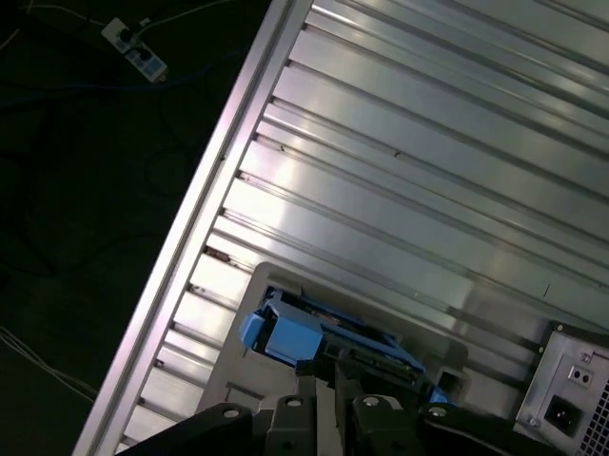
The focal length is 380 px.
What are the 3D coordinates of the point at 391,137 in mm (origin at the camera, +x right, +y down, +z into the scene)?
(87, -94, 368)

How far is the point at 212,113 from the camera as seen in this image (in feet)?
3.947

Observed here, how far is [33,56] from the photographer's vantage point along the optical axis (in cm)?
119.2

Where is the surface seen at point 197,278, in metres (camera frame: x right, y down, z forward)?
(-0.102, 0.044, 0.364)

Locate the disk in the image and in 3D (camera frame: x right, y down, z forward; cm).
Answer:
(328, 336), at (1.5, 5.9, 21.4)

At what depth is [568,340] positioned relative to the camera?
347mm

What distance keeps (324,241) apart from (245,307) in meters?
0.097

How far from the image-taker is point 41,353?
1.195m

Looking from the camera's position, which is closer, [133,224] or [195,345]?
[195,345]

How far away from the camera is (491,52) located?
36.9 centimetres

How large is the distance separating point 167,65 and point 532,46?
1122 millimetres

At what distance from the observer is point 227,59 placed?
120.7 cm

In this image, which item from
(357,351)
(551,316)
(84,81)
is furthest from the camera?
(84,81)

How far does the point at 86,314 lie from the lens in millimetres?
1194

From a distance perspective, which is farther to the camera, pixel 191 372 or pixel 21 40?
pixel 21 40

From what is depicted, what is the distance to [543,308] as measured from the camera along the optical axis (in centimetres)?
36.2

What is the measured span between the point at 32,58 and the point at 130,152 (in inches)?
17.18

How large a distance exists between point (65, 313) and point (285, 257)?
3.736 feet
